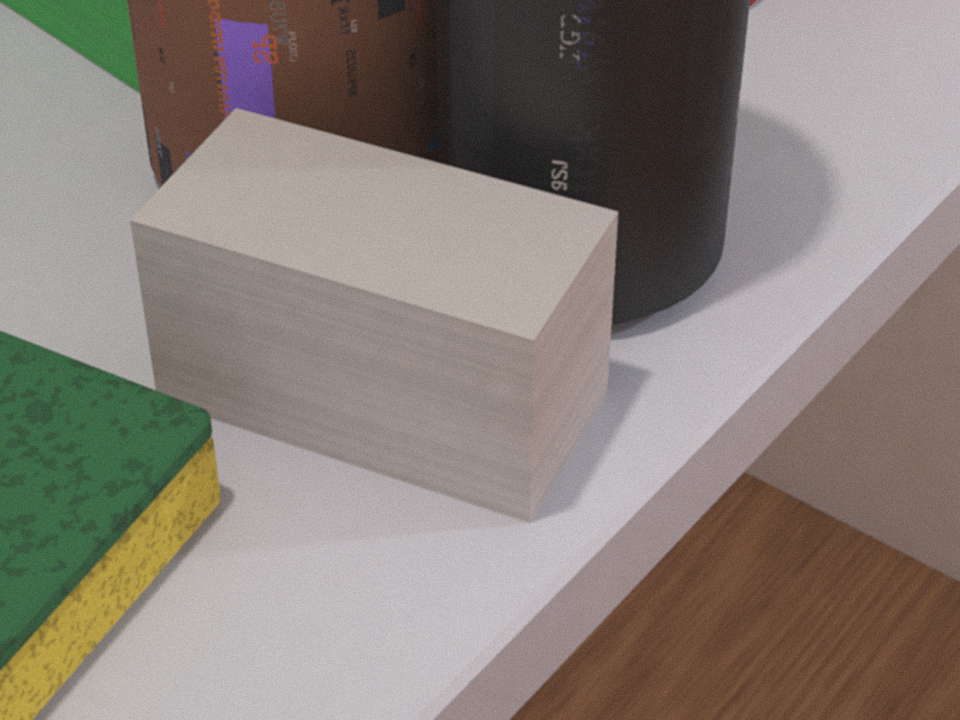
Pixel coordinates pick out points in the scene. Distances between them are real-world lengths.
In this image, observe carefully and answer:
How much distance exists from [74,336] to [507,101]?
119 millimetres

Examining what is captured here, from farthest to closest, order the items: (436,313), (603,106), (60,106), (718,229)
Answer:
1. (60,106)
2. (718,229)
3. (603,106)
4. (436,313)

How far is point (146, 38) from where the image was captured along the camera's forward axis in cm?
45.8

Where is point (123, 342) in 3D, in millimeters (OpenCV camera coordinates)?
(-83, -4, 456)

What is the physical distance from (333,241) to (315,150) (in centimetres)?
3.2

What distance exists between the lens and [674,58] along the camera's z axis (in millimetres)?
408

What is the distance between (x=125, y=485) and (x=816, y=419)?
1162 millimetres

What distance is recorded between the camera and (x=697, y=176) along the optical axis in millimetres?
434

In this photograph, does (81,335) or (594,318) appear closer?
(594,318)

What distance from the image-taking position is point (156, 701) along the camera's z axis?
1.242 ft

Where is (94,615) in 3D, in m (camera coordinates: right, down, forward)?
(-0.075, 0.050, 0.382)

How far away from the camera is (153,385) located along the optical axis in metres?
0.445

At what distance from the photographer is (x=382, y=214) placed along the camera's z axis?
40.8 centimetres

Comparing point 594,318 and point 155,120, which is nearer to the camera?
point 594,318

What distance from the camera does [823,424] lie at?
58.96 inches

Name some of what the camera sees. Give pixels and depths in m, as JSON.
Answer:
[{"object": "block", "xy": [380, 308], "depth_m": 0.392}]

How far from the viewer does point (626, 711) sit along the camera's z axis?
1.406 meters

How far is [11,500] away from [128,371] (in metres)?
0.072
